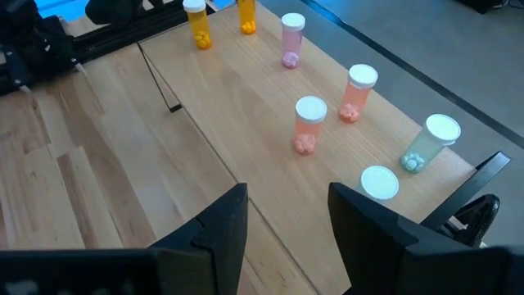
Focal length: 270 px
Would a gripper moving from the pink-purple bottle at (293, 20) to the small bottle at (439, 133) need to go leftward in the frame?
no
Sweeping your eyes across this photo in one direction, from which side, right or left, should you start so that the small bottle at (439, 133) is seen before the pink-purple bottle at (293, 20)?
right
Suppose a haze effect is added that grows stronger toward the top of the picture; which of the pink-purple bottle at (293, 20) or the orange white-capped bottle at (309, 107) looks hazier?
the pink-purple bottle
